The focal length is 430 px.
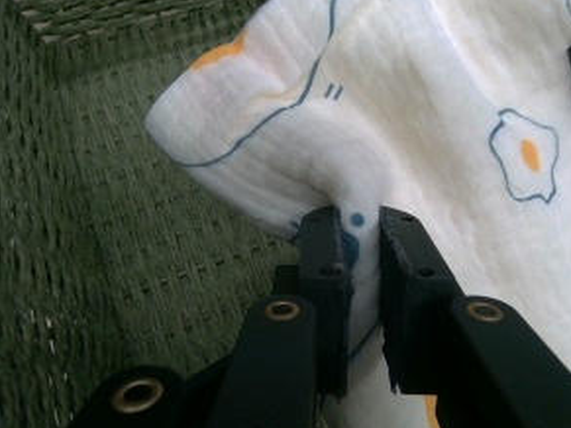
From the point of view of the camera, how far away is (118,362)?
0.219 metres

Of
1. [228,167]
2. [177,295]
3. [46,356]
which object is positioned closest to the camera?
[228,167]

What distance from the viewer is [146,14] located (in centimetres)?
31.5

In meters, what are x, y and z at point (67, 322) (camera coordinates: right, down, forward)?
(-0.092, 0.046, 0.187)

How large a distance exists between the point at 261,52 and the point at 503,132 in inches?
2.47

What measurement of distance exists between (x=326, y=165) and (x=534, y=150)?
0.058m

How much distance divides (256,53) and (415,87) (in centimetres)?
3.8

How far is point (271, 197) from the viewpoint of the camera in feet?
0.318

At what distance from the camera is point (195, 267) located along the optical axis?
0.248 meters

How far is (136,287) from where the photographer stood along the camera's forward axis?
0.246 meters

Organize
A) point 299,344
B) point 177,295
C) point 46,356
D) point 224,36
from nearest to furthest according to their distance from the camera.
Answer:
point 299,344 → point 46,356 → point 177,295 → point 224,36

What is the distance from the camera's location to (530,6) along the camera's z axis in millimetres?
105

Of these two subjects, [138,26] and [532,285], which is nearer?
[532,285]

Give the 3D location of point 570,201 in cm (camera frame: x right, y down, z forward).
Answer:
(7.5, -0.3, 10.5)

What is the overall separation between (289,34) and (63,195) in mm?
192

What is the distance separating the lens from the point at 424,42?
0.099 meters

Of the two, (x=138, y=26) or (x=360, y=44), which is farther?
(x=138, y=26)

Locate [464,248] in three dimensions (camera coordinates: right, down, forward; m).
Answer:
(0.042, 0.008, 0.097)

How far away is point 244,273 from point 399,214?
0.164 metres

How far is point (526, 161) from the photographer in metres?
0.104

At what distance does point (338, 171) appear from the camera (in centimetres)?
9.2

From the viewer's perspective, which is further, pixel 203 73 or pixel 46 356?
pixel 46 356
